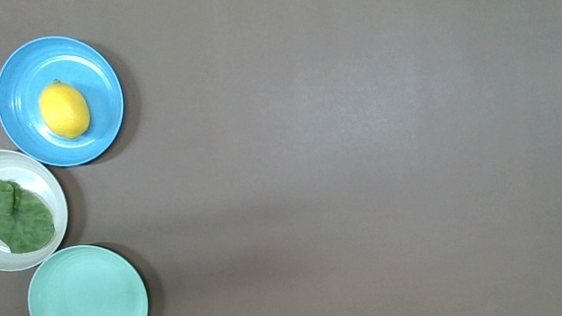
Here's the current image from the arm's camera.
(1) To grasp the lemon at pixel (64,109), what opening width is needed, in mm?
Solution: Best guess: 66 mm.
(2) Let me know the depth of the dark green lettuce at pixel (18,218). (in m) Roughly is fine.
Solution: Around 0.62 m.
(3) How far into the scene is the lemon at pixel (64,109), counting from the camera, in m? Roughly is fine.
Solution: Depth: 0.56 m.
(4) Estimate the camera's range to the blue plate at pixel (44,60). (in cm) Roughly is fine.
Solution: It's about 59 cm away.
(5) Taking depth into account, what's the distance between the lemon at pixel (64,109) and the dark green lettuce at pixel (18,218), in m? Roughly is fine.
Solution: Roughly 0.21 m.
